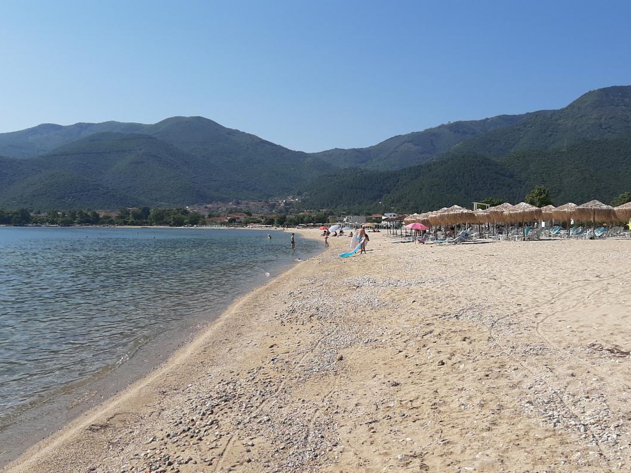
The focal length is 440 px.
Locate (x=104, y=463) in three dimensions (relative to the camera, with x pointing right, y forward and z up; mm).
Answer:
(-2007, 4309, -2176)

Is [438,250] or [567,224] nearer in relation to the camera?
[438,250]

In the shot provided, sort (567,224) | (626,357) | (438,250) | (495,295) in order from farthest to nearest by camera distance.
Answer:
(567,224), (438,250), (495,295), (626,357)

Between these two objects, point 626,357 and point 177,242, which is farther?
point 177,242

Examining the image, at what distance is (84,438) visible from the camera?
196 inches

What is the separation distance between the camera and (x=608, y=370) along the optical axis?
4.41 m

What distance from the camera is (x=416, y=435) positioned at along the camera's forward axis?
3718 mm

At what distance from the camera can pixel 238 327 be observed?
962 centimetres

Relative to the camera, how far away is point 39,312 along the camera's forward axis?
41.1ft

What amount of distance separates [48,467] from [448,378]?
419cm

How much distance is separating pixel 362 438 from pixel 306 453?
503 mm

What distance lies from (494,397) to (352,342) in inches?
118

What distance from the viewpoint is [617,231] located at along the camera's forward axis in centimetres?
2650

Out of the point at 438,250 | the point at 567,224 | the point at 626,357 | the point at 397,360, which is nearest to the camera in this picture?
the point at 626,357

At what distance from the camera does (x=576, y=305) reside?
23.9 feet

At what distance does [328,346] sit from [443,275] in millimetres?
6475

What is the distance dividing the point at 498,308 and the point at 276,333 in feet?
13.5

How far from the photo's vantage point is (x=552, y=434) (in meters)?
3.34

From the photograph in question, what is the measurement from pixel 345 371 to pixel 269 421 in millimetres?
1475

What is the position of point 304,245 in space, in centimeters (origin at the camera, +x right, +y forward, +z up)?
(-113, 4603, -91)

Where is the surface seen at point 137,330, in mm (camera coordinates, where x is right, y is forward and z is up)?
(-3954, 10009, -2107)

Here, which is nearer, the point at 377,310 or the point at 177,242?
the point at 377,310

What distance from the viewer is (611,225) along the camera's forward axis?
105 ft
